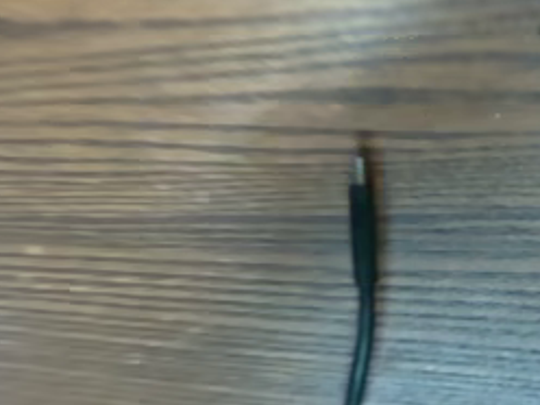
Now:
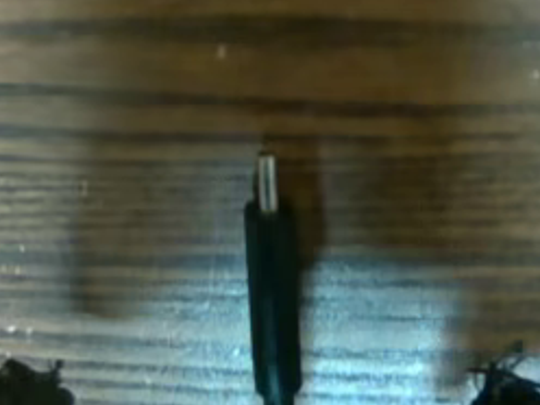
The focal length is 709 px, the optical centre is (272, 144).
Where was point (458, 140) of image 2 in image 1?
[461, 151]
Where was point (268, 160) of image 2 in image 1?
[360, 160]
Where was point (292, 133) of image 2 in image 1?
[373, 148]
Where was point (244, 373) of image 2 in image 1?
[349, 285]
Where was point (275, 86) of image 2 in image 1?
[364, 123]
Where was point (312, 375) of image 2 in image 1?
[387, 286]
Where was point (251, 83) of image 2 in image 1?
[352, 122]
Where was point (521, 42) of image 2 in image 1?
[489, 99]
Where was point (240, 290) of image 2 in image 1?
[347, 236]
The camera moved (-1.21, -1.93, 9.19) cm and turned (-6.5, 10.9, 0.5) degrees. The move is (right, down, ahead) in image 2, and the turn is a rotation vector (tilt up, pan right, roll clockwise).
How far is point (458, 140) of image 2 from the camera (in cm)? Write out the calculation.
In image 1: (461, 151)
Lens distortion: small
With the camera's turn undone = (461, 151) rotated by (6.5, -10.9, -0.5) degrees = (322, 70)
Disparity in x = 322 - 458 = -136 px
Pixels from centre = 322 - 272 = 50 px
Depth = (focal length * move right - pixels from centre * move ahead) / disparity = (709 * (-1.21) - 50 * 9.19) / (-136) = (-857.89 - 459.5) / (-136) = -1317.39 / (-136) = 9.7 cm
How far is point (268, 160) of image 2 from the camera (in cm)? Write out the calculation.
In image 1: (360, 160)
Lens distortion: small
With the camera's turn undone = (360, 160) rotated by (6.5, -10.9, -0.5) degrees = (224, 79)
Disparity in y = 79 - 160 = -81 px
Pixels from centre = 79 - 144 = -65 px
Depth = (focal length * move down - pixels from centre * move ahead) / disparity = (709 * (-1.93) - (-65) * 9.19) / (-81) = (-1368.37 - (-597.35)) / (-81) = -771.02 / (-81) = 9.5 cm
